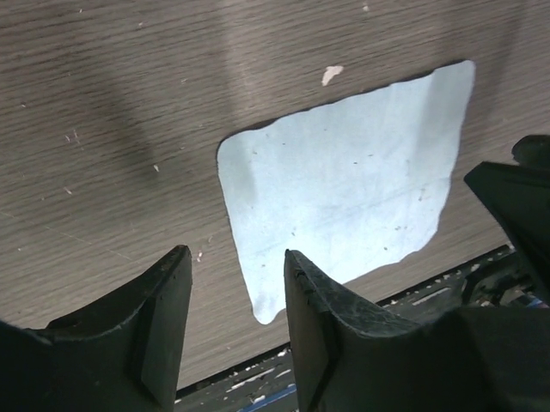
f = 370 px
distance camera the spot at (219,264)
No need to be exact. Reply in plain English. The spot at (219,264) sits about 20 centimeters away.
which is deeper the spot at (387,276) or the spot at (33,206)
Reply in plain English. The spot at (387,276) is the more distant one.
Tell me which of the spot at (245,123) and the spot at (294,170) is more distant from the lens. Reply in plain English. The spot at (294,170), by depth.
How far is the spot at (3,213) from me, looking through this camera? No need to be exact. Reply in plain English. Depth: 13 centimeters.
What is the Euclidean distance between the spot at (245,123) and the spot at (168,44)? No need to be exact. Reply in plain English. Looks like 4 centimeters.
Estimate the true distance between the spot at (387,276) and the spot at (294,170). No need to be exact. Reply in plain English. Roughly 14 centimeters in a straight line.
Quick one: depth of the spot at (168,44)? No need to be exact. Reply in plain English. 12 centimeters from the camera.
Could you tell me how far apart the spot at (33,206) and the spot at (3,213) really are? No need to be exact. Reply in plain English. ~1 centimeter
